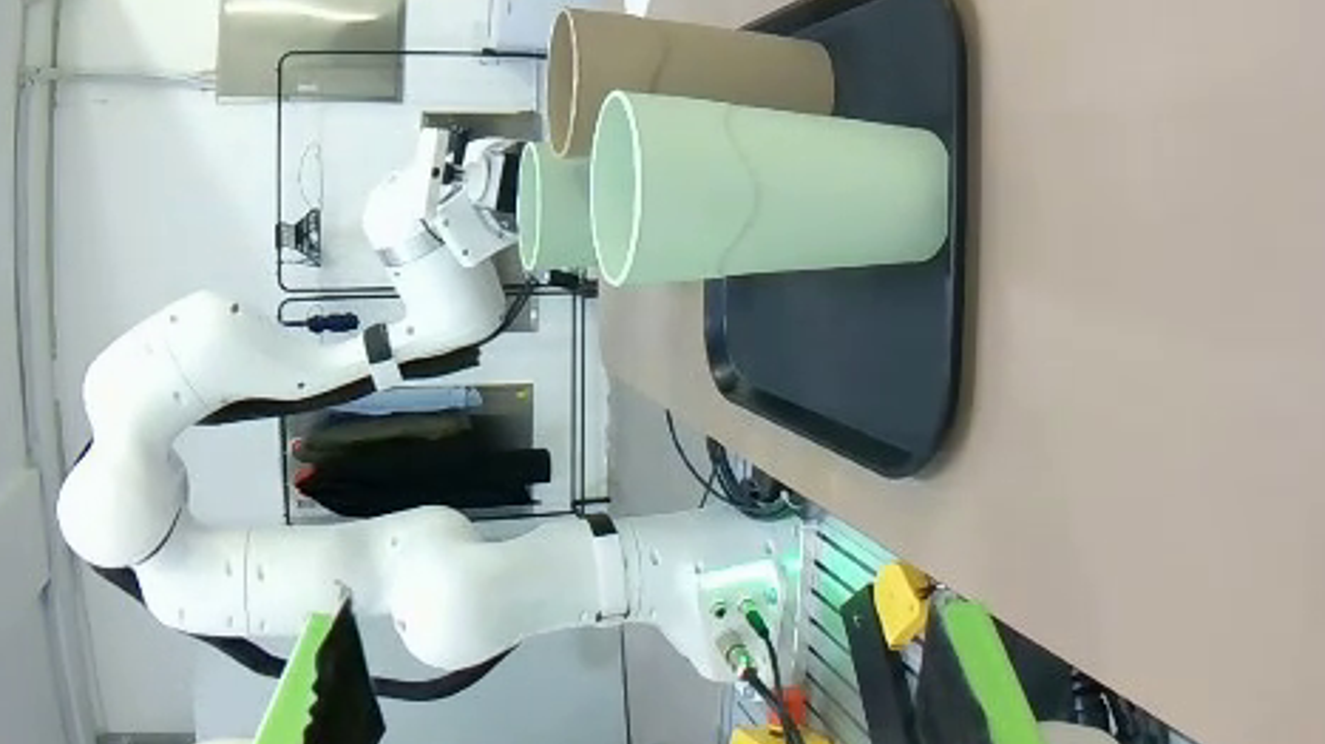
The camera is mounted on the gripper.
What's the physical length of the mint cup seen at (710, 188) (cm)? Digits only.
17
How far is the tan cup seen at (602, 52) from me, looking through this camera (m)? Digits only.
0.54
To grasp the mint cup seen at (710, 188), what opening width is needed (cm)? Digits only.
7
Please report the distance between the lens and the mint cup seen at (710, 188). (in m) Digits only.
0.42
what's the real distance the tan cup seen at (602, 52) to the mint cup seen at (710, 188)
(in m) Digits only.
0.15
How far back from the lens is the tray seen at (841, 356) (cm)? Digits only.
59
